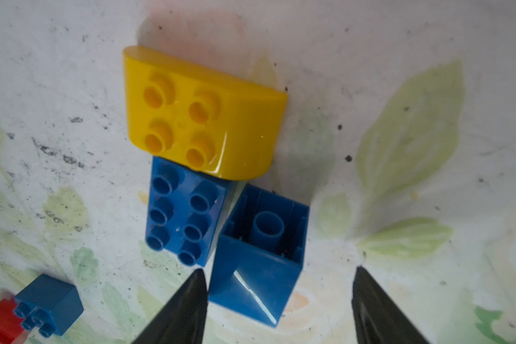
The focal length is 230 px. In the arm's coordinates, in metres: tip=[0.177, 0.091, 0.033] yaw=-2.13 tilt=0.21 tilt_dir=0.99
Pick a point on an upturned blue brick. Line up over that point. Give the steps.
Upturned blue brick: pixel (259, 252)
Spot straight below the gripper: (281, 276)
Gap right in the picture ≈ -0.008 m
Gap up in the picture ≈ 0.018 m
Picture right, in the arm's axes = (cos(yaw), sin(yaw)) = (cos(-2.13), sin(-2.13)) = (-0.531, -0.848)
Picture up, in the arm's axes = (-sin(yaw), cos(yaw)) = (0.848, -0.531)
Move = gap right · picture right + gap up · picture up = -0.008 · (-0.531, -0.848) + 0.018 · (0.848, -0.531) = (0.020, -0.003) m
New position = tip + move = (0.177, 0.091) + (0.020, -0.003) = (0.197, 0.088) m
Length of the move = √(0.020² + (-0.003)²) = 0.02022 m
Already lined up (within 0.02 m)? 0.02022 ≥ 0.02, so no
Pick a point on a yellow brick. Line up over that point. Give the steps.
Yellow brick: pixel (205, 111)
Spot straight below the gripper: (281, 276)
Gap right in the picture ≈ -0.028 m
Gap up in the picture ≈ 0.062 m
Picture right, in the arm's axes = (cos(yaw), sin(yaw)) = (cos(-2.13), sin(-2.13)) = (-0.531, -0.848)
Picture up, in the arm's axes = (-sin(yaw), cos(yaw)) = (0.848, -0.531)
Move = gap right · picture right + gap up · picture up = -0.028 · (-0.531, -0.848) + 0.062 · (0.848, -0.531) = (0.067, -0.009) m
New position = tip + move = (0.177, 0.091) + (0.067, -0.009) = (0.244, 0.082) m
Length of the move = √(0.067² + (-0.009)²) = 0.068 m
Already lined up (within 0.02 m)? 0.068 ≥ 0.02, so no
